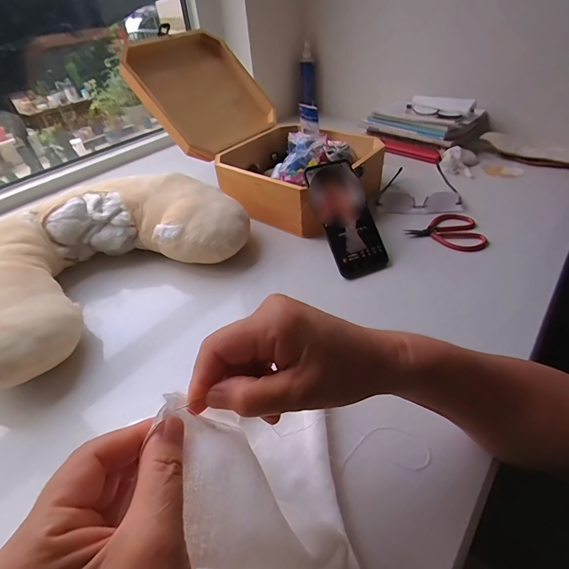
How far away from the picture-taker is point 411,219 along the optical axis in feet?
2.026

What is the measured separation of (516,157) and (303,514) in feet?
2.701

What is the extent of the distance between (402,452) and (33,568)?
26.6cm

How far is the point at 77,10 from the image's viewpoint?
1.355 m

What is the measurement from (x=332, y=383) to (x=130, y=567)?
0.404ft

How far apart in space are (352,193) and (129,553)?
44.7cm

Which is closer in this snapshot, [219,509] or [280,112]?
[219,509]

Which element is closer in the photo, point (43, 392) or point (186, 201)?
point (43, 392)

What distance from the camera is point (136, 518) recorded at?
143 mm

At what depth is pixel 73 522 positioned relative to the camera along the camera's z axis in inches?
5.34

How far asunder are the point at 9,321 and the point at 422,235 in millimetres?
540

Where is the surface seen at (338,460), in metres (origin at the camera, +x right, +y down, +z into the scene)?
(0.046, 0.151, 0.299)

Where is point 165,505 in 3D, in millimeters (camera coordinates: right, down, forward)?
(-51, 94, 149)

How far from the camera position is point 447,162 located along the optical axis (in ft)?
2.336

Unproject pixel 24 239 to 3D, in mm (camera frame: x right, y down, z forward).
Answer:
(-345, -60, 463)

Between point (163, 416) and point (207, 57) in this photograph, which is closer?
point (163, 416)

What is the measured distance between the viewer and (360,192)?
1.587ft

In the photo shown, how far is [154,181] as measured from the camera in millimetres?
549

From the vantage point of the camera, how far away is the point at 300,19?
3.008ft

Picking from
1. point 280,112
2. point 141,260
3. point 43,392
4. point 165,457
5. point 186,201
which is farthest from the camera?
point 280,112

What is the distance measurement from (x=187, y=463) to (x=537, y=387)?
267mm

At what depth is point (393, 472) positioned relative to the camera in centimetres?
29.3

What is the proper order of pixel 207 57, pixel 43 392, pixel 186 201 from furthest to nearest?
pixel 207 57 > pixel 186 201 > pixel 43 392
